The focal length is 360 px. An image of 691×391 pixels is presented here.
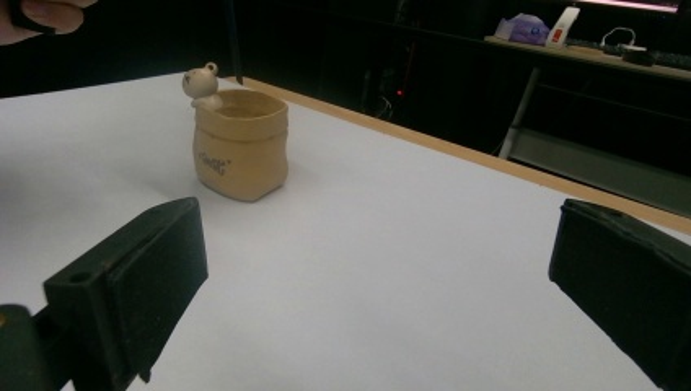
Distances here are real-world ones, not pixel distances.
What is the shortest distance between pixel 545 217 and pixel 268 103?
28.3cm

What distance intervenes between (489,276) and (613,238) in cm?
20.0

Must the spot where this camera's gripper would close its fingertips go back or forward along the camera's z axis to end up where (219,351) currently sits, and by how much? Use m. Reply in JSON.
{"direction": "forward", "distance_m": 0.076}

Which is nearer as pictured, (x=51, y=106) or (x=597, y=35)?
(x=51, y=106)

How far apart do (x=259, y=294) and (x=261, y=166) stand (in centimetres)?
11.2

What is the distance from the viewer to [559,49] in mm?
1061

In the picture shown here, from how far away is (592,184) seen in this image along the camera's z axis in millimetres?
1494

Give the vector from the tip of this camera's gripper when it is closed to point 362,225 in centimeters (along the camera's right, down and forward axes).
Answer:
(0.6, 1.9, 18.5)

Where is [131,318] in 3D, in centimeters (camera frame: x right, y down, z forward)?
(-3.7, 2.1, 6.1)

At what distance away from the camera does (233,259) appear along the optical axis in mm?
247

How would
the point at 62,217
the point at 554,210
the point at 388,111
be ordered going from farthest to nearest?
the point at 388,111 → the point at 554,210 → the point at 62,217

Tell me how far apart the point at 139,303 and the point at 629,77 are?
1.150 m

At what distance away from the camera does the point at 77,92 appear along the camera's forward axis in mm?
490

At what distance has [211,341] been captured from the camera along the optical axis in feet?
0.632

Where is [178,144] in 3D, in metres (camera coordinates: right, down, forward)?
(-0.183, -0.056, 0.389)

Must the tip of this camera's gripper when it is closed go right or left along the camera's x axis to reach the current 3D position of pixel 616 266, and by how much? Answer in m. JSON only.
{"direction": "right", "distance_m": 0.047}

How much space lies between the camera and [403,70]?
1993 mm

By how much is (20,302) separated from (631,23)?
1909 millimetres

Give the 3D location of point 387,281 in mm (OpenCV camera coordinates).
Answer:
(29, 59, 245)

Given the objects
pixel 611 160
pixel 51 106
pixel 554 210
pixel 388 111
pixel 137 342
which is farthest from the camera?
pixel 388 111

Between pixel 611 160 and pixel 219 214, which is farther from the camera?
pixel 611 160

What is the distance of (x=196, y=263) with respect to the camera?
0.276 ft

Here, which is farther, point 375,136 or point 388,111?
point 388,111

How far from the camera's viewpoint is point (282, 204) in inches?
12.25

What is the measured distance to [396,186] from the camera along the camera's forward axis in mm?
361

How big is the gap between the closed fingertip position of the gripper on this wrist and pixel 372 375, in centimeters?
11.5

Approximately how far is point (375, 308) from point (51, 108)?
0.470 m
